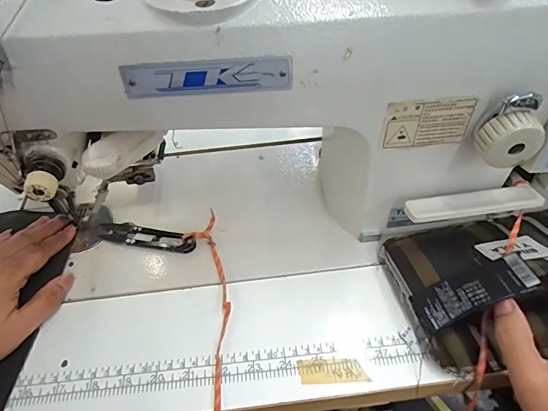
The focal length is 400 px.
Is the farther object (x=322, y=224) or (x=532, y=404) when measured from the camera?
(x=322, y=224)

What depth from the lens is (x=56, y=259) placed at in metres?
0.385

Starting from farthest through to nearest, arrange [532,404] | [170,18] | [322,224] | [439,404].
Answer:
[439,404], [322,224], [532,404], [170,18]

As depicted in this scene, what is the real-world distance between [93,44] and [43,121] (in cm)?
7.0

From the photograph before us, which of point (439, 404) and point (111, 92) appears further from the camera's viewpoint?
point (439, 404)

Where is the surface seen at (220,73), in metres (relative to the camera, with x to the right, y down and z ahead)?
(-0.033, -0.082, 0.251)

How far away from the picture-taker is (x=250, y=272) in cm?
37.5

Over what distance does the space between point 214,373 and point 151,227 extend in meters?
0.163

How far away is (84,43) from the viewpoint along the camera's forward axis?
0.783 feet

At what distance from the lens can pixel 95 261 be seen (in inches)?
15.40

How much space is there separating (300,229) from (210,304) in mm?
116

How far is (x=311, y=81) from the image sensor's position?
25.8 centimetres

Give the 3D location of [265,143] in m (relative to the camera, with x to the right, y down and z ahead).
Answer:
(-0.010, -0.075, 0.494)

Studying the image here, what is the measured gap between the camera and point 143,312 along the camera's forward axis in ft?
1.161

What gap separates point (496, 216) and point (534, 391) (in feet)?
0.564

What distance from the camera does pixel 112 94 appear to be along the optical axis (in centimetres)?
25.6

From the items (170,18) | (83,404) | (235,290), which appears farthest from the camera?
(235,290)

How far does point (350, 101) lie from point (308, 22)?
5.8cm

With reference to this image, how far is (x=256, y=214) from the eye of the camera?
1.388 feet

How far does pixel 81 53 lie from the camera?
9.49 inches

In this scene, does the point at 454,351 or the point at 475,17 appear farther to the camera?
the point at 454,351

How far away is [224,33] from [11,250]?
0.887 feet

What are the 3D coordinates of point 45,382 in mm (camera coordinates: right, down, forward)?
(-178, 138, 316)
